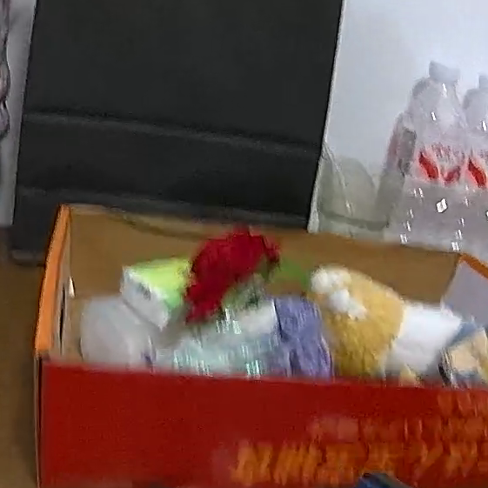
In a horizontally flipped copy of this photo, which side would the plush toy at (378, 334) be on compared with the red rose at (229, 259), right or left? left
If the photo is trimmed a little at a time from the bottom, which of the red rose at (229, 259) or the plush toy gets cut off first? the plush toy
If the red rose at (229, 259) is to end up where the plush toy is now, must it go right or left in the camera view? right
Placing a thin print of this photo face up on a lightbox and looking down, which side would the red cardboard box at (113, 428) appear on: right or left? left
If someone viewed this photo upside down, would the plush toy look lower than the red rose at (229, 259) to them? no
